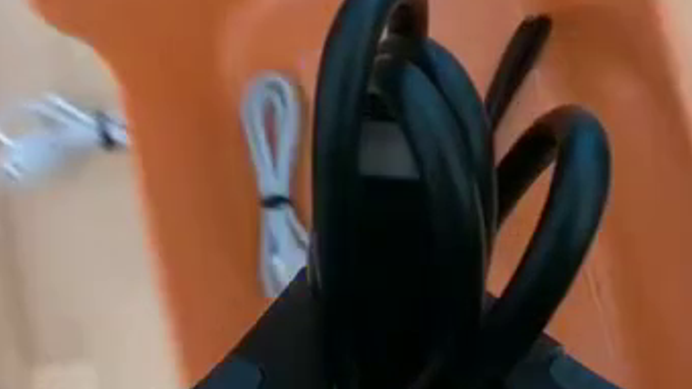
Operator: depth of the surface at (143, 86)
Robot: 10 inches
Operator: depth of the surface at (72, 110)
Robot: 13 inches
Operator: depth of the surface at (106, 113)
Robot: 14 inches
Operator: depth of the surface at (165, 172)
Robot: 11 inches
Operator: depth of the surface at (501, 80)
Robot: 11 inches
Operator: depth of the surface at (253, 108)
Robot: 12 inches
